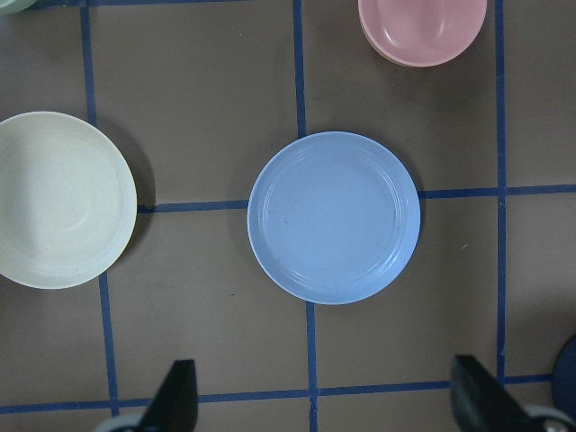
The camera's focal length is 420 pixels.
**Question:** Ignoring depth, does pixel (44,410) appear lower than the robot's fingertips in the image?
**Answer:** yes

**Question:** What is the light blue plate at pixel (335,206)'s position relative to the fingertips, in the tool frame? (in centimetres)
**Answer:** right by 4.1; up by 3.1; forward by 34.5

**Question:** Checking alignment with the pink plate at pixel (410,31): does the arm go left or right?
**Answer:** right

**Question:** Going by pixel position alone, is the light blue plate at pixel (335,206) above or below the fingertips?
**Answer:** above

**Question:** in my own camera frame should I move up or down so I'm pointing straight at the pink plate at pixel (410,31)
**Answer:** up

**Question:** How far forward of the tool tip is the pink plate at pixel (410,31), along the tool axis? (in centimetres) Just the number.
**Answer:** 35.1

